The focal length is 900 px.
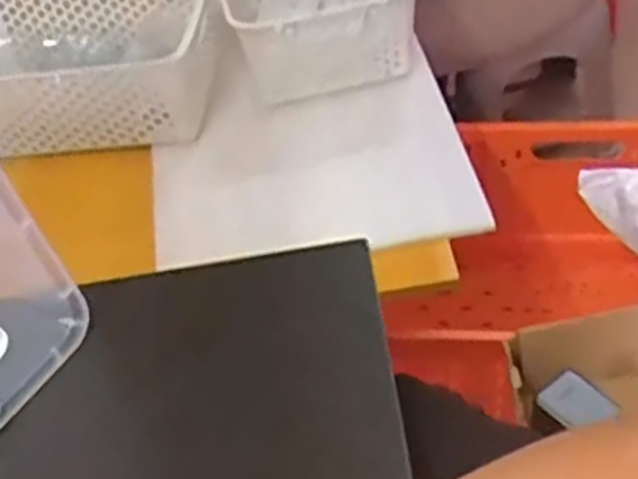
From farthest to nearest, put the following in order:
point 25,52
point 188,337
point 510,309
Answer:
point 510,309 > point 25,52 > point 188,337

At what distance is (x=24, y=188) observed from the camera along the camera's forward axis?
97.6 centimetres

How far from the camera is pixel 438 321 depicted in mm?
1431

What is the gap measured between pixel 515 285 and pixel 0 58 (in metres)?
0.811

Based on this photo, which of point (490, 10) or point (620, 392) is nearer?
point (620, 392)

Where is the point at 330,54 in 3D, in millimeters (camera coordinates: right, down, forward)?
(13, -193, 945)

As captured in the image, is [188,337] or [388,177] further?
[388,177]

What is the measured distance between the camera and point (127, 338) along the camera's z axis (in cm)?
52.9

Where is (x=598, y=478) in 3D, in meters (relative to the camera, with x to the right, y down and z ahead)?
(0.100, 0.086, 0.318)

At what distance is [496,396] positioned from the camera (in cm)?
109.3

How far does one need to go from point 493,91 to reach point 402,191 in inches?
33.79

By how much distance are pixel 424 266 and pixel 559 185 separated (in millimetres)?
557

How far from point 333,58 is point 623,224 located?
363 millimetres

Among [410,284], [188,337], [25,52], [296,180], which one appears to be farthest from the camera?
[25,52]

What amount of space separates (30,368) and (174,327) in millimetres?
88

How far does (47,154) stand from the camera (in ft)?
3.241

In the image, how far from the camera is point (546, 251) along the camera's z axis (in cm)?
141.3

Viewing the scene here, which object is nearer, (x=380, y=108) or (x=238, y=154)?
(x=380, y=108)

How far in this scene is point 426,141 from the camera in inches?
34.69

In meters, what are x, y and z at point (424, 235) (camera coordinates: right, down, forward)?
(0.102, -0.004, 0.866)

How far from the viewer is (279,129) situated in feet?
3.206

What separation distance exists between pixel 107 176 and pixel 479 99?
919mm

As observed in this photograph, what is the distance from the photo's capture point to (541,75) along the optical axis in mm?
1640
